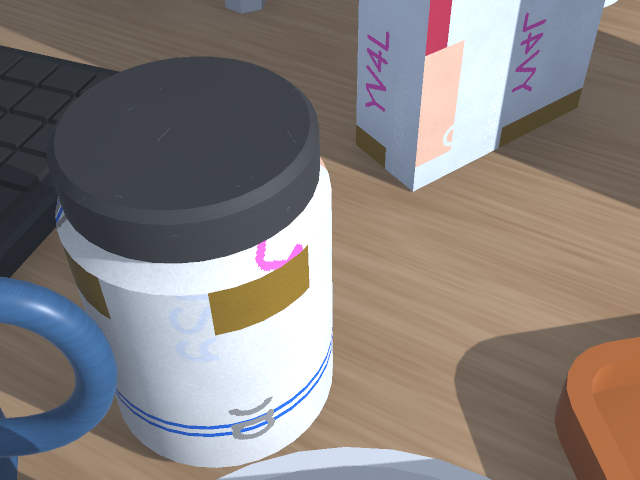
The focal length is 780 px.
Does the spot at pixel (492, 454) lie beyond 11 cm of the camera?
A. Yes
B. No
A
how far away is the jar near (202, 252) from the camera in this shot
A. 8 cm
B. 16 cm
B
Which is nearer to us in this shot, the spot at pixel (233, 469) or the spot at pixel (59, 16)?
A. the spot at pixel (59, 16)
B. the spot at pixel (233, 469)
B
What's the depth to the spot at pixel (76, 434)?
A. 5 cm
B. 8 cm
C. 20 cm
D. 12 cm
C
